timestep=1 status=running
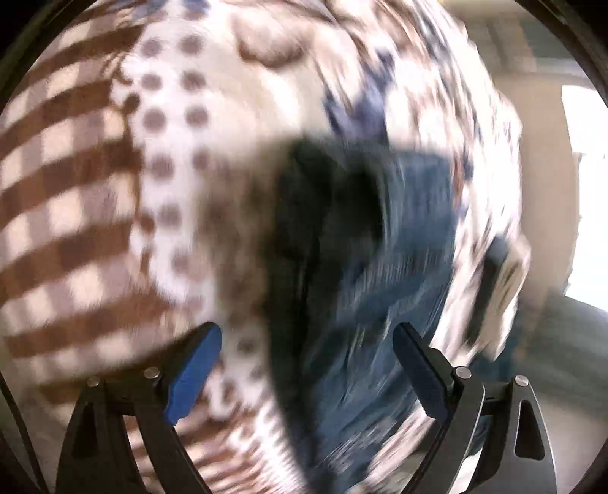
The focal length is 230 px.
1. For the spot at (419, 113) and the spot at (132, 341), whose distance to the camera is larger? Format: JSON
{"value": "spot at (419, 113)"}
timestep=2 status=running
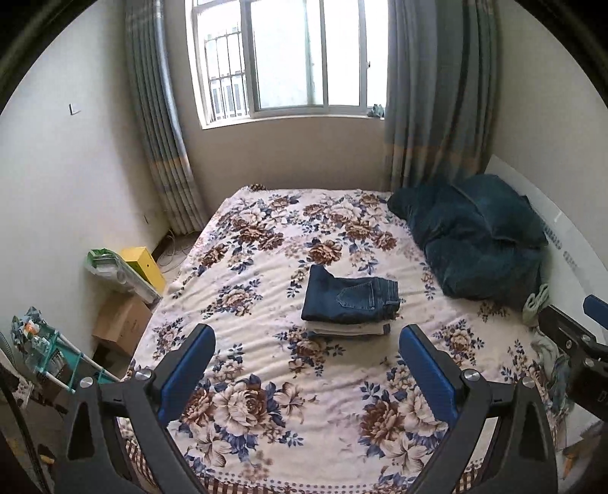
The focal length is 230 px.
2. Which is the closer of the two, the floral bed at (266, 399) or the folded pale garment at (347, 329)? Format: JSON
{"value": "floral bed"}
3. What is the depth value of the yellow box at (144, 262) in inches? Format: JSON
{"value_in": 53.0}
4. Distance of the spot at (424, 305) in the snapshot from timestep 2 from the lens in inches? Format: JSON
{"value_in": 32.3}
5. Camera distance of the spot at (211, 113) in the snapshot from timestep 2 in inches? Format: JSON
{"value_in": 58.5}
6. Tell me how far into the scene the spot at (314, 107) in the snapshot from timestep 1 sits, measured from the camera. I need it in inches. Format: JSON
{"value_in": 4.7}
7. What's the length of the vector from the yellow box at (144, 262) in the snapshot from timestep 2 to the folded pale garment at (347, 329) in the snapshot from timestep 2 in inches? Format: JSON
{"value_in": 56.3}
